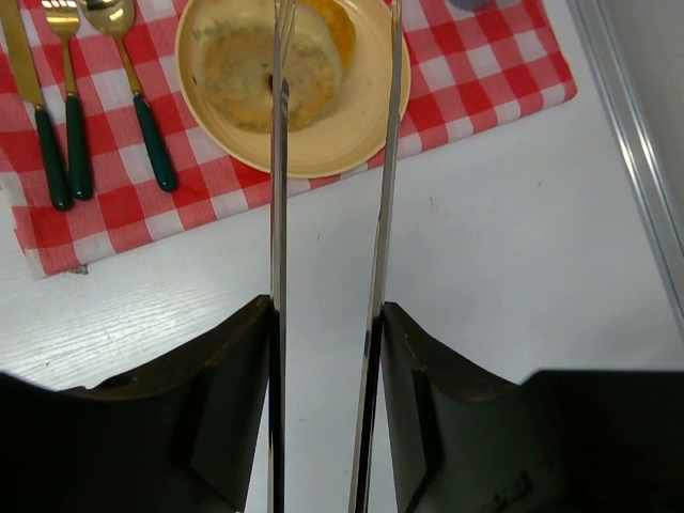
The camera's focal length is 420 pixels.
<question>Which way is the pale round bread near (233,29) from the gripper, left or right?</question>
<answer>left</answer>
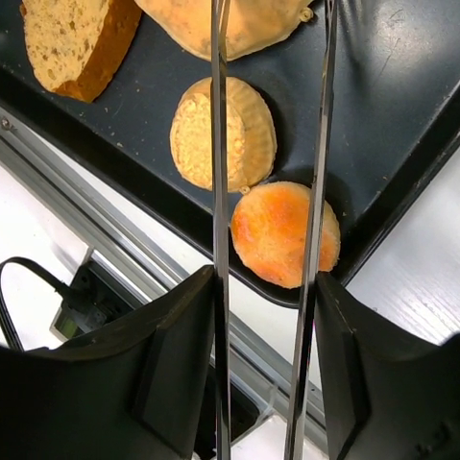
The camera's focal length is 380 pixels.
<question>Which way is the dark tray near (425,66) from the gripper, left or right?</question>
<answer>right</answer>
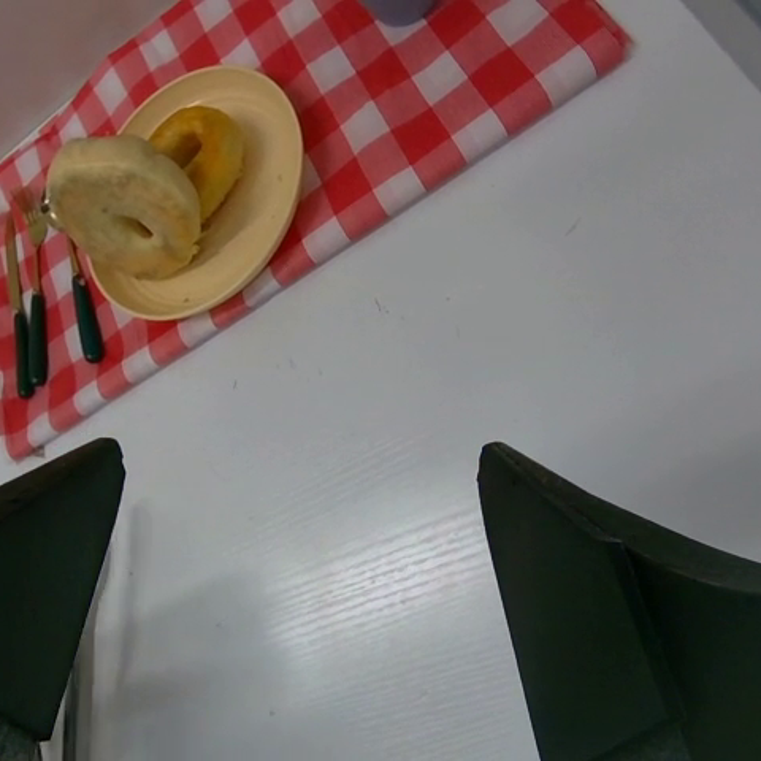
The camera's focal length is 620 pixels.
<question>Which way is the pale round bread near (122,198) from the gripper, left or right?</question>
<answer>left</answer>
